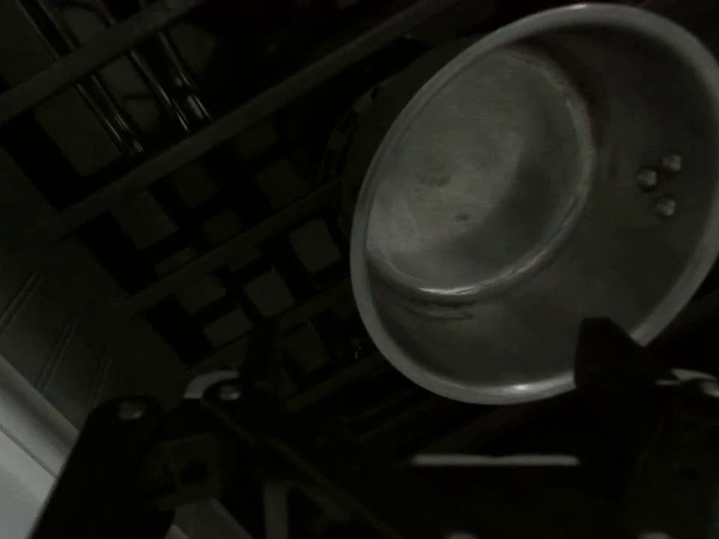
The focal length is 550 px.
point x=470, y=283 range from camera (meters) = 0.29
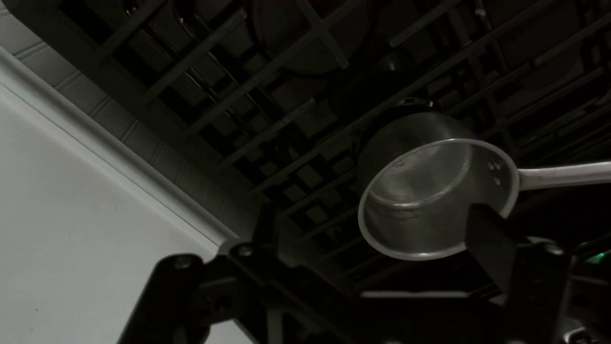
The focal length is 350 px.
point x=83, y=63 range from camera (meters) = 0.33
